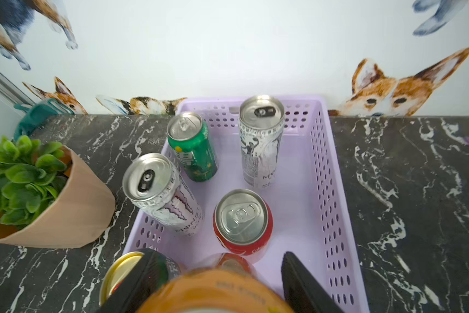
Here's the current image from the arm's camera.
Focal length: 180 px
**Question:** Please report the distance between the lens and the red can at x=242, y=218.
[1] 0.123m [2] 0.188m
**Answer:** [2] 0.188m

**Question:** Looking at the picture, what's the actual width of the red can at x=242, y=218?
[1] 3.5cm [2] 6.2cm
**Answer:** [2] 6.2cm

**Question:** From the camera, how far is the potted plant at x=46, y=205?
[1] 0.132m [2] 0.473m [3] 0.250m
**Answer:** [3] 0.250m

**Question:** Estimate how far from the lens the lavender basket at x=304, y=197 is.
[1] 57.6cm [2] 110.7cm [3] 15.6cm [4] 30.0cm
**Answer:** [4] 30.0cm

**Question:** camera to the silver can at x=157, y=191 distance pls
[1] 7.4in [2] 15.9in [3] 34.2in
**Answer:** [1] 7.4in

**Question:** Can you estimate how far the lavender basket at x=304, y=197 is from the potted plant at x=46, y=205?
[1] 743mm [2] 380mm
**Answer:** [2] 380mm

